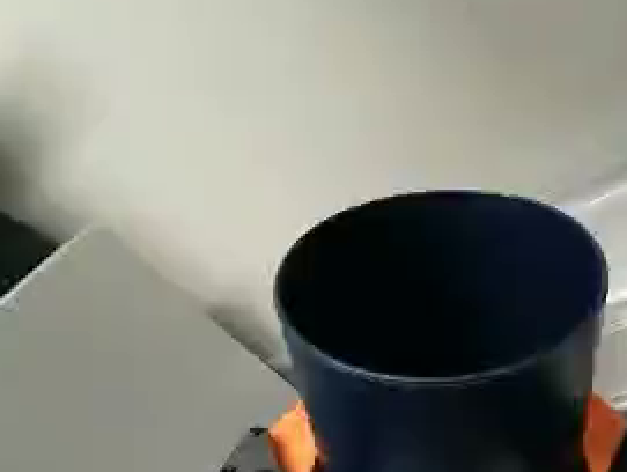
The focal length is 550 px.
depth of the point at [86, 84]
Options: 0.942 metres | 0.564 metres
0.564 metres
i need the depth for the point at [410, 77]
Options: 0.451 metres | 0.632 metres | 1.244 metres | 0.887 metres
0.451 metres
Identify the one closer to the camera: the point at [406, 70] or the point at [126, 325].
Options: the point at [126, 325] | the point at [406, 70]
the point at [406, 70]
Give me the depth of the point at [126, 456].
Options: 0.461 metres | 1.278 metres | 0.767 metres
0.461 metres
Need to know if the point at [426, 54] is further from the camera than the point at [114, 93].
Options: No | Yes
No
